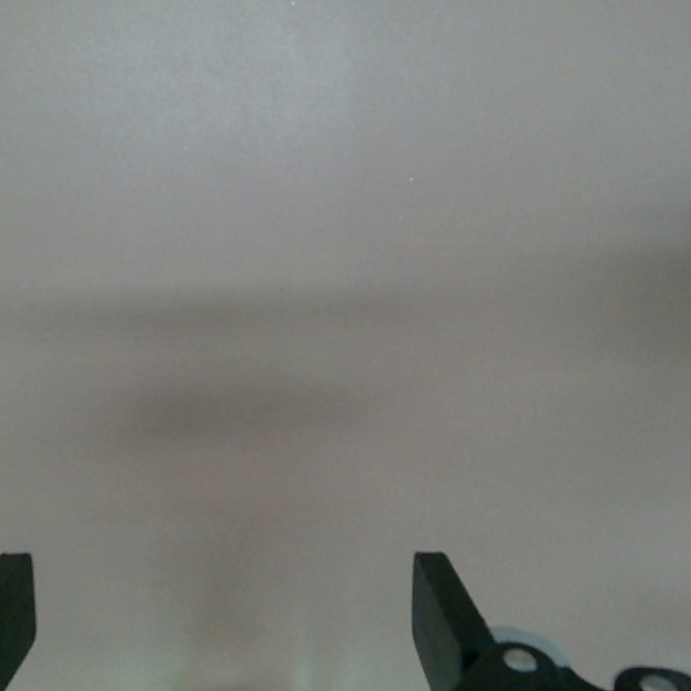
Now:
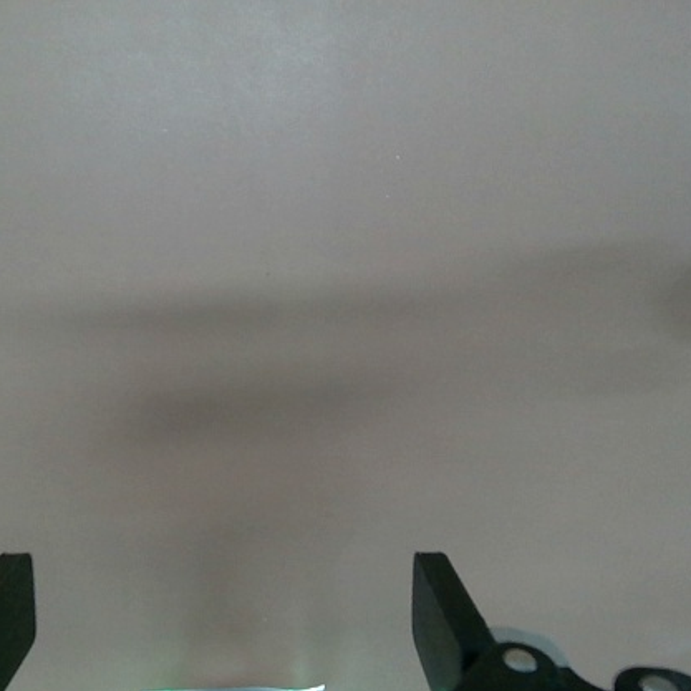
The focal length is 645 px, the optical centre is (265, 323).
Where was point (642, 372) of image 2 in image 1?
[642, 392]
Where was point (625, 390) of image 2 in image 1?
[626, 410]
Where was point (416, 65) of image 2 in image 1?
[431, 91]
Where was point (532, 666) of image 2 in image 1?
on the gripper
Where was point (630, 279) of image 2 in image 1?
[633, 302]
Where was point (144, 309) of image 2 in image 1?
[160, 320]
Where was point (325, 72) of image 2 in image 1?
[343, 95]
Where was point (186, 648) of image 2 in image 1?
[190, 654]
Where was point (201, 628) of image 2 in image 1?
[206, 634]
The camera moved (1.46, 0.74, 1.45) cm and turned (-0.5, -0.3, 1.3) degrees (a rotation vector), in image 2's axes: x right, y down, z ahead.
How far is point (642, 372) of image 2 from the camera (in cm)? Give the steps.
Same point in image 1: (642, 392)
Lens distortion: small
With the camera's turn undone = (642, 392) rotated by (0.5, 0.3, -1.3) degrees = (648, 378)
Disparity in x = 648 - 642 = 6 px, too small to triangulate
Depth by eye ≈ 60.9 cm
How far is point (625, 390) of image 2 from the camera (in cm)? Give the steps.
Same point in image 1: (626, 410)
Lens distortion: small
With the camera's turn undone = (626, 410) rotated by (0.5, 0.3, -1.3) degrees = (632, 396)
Disparity in x = 632 - 625 = 7 px, too small to triangulate
Depth by eye ≈ 61.3 cm
